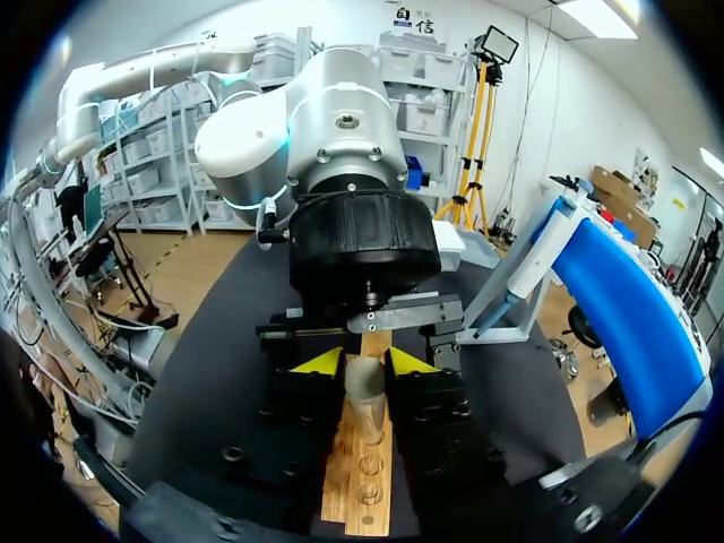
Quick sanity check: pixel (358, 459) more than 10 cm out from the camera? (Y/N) Y
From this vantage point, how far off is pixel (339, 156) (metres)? Its depth is about 0.145 m.
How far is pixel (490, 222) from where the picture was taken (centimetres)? That's 238.0 cm.
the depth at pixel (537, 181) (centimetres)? Its depth is about 204.0 cm.
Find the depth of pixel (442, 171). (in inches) Looks like 80.3 in.
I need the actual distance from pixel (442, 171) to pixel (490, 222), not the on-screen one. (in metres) Just about 0.846 m.
